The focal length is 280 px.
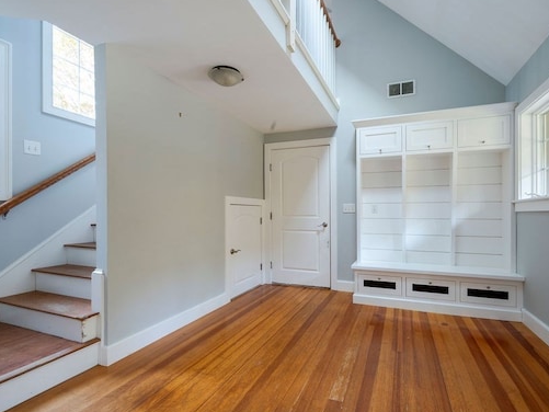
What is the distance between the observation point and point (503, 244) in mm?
2836

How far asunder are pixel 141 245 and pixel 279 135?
2473mm

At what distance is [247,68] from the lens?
2.30 m

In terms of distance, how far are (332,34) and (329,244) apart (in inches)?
105

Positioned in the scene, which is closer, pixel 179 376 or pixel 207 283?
pixel 179 376

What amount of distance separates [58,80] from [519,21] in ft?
13.6

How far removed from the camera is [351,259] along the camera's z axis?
142 inches

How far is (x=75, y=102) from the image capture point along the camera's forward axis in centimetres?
312

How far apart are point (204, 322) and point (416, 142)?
2.90 m

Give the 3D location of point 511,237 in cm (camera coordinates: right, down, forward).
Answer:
(235, 31, 265)

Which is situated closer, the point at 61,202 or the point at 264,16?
the point at 264,16

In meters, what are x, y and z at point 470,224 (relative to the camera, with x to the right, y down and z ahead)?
(2.21, 0.21, 3.03)

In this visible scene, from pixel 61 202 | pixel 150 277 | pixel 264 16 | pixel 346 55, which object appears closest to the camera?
pixel 264 16

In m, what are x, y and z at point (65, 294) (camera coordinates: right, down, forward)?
(-1.69, 0.72, 2.41)

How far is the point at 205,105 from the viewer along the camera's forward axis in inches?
116

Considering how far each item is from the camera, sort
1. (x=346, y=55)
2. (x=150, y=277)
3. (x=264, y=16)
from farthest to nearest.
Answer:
(x=346, y=55) → (x=150, y=277) → (x=264, y=16)

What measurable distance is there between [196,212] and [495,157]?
3241 mm

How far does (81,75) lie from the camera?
322cm

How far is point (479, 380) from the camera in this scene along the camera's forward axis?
162 cm

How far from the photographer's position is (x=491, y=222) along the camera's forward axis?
2953 millimetres

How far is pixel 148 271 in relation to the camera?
2.28 m

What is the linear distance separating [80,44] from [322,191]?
3145mm
